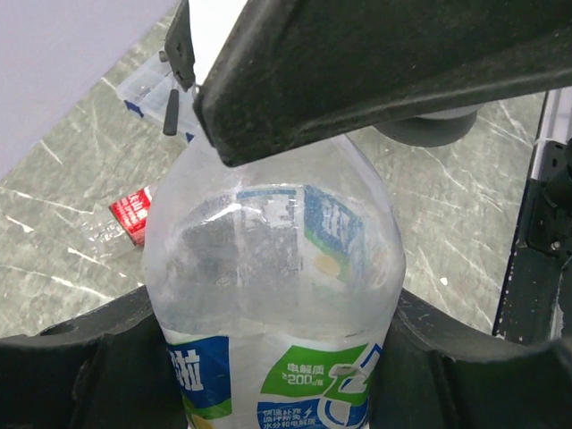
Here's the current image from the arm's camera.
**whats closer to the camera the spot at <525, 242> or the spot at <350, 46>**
the spot at <350, 46>

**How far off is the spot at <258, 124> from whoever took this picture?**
6.0 cm

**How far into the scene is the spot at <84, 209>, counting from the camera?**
55.1 cm

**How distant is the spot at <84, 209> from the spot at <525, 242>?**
61.9 cm

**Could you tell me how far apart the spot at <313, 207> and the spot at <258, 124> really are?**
2.1 cm

